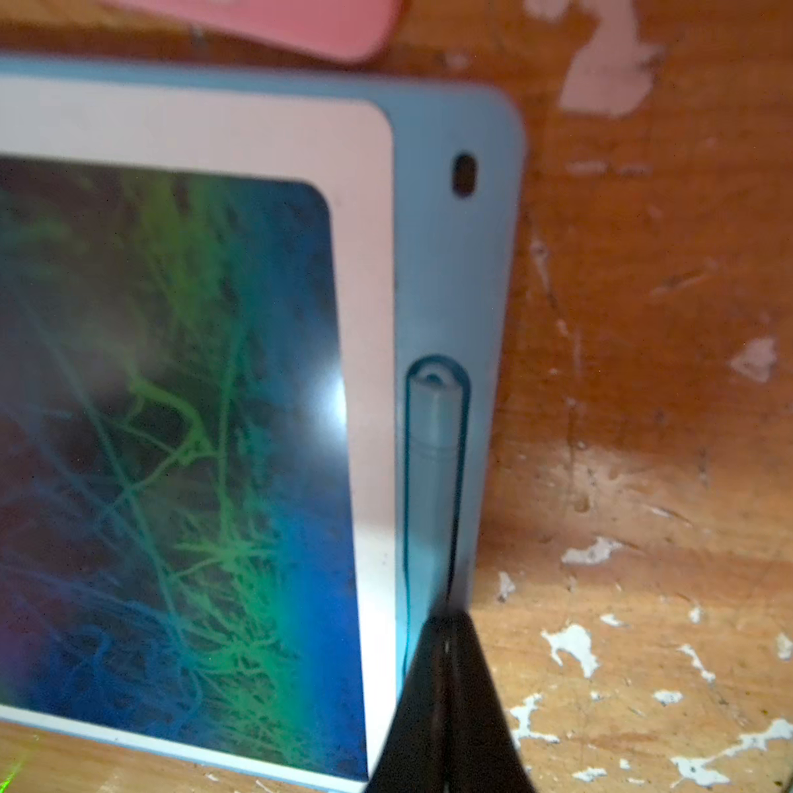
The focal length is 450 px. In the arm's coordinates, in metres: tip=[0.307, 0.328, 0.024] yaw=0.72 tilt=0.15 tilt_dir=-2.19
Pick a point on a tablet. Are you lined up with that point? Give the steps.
Tablet: at (139, 318)
Where the gripper would land: (458, 615)
Gap right in the image ≈ -0.052 m
Gap up in the image ≈ 0.065 m
Image right, in the arm's axes = (cos(yaw), sin(yaw)) = (cos(0.72), sin(0.72)) = (0.752, 0.659)
Image up, in the arm's axes = (-sin(yaw), cos(yaw)) = (-0.659, 0.752)
Move = gap right × image right + gap up × image up = -0.052 × (0.752, 0.659) + 0.065 × (-0.659, 0.752) = (-0.082, 0.015) m
Target = tip + move = (0.307, 0.328) + (-0.082, 0.015) = (0.225, 0.343) m
Distance to move = √((-0.082)² + 0.015²) = 0.083 m
Lined up (within 0.02 m)? 0.083 ≥ 0.02, so no
